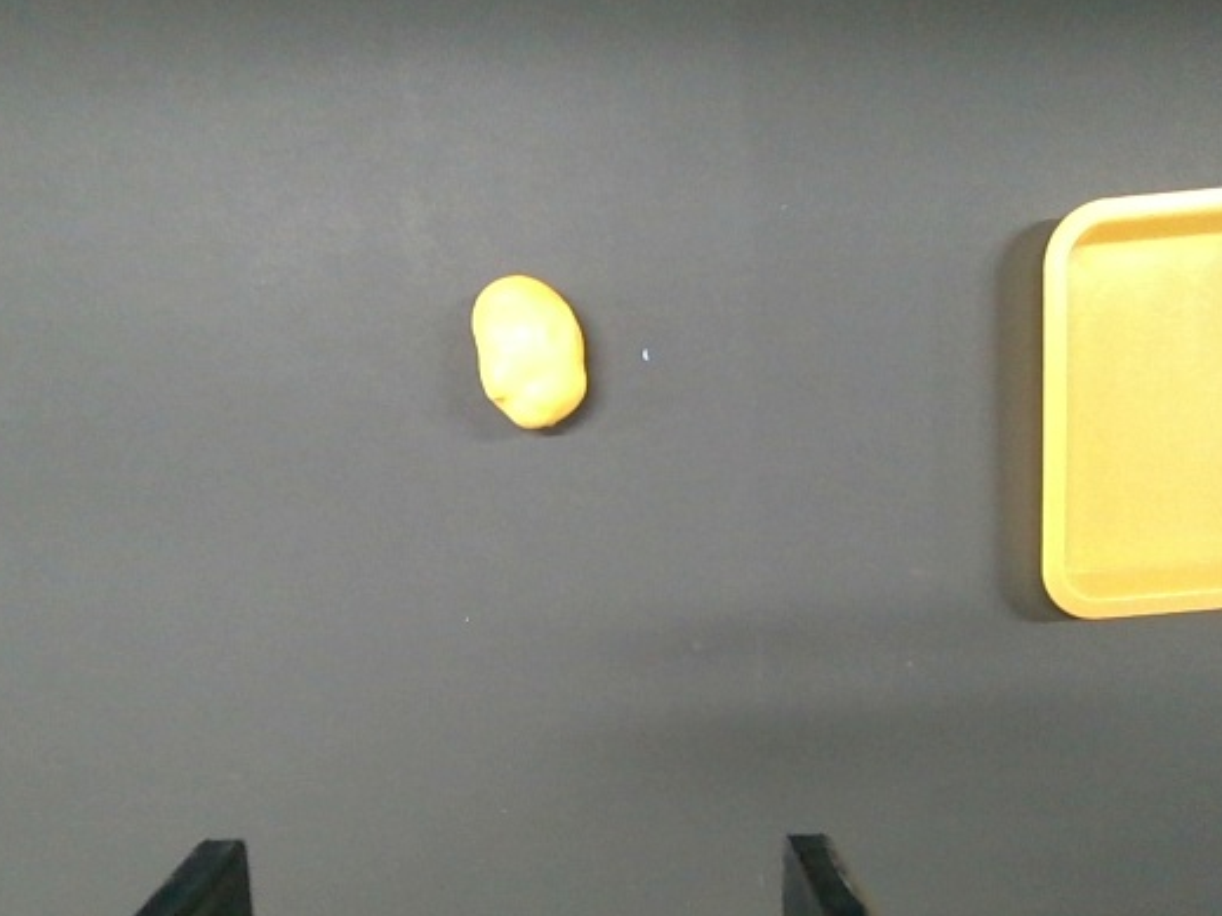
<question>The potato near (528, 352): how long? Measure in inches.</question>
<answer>3.8 in</answer>
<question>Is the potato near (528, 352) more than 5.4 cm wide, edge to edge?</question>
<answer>Yes</answer>
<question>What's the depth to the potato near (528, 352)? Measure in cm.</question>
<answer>54.6 cm</answer>
